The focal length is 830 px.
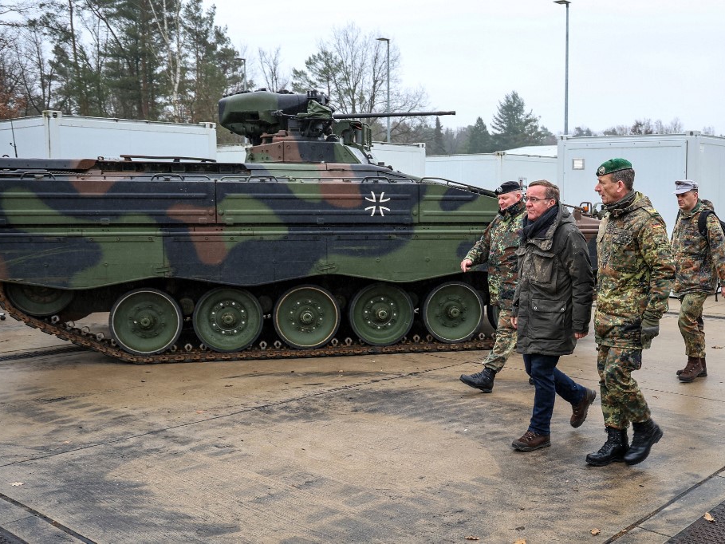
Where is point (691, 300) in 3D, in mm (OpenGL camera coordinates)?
(3098, -266, -7832)

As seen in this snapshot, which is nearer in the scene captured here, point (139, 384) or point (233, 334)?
point (139, 384)

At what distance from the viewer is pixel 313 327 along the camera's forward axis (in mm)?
9609

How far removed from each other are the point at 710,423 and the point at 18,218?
22.6ft

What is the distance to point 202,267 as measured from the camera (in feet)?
29.7

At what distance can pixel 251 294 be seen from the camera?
9.43 metres

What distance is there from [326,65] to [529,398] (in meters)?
35.3

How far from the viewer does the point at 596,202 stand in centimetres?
1574

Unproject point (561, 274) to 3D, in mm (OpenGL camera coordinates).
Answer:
(1287, -18, -5361)

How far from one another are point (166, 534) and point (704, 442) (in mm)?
3811

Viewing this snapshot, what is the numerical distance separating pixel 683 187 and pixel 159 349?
18.7ft

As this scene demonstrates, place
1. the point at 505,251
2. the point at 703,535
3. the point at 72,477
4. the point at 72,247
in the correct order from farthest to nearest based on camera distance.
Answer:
the point at 72,247, the point at 505,251, the point at 72,477, the point at 703,535

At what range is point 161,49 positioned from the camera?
32969 mm

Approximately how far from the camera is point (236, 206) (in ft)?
29.8

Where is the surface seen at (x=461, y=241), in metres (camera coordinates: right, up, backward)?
(1.16, 0.36, -9.69)

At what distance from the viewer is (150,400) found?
7.26 metres

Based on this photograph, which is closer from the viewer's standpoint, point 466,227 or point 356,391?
point 356,391

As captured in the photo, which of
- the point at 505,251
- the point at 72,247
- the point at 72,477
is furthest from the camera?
the point at 72,247

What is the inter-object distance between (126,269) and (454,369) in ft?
12.0

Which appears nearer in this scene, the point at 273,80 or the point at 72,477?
the point at 72,477

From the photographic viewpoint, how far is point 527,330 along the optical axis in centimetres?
543

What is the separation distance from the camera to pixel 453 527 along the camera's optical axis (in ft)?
14.3

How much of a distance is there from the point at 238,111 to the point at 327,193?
2625mm
